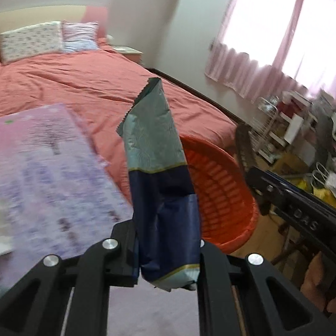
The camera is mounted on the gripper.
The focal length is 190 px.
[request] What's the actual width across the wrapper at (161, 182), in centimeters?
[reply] 2.8 centimeters
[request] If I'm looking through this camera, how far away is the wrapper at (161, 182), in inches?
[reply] 3.2 inches
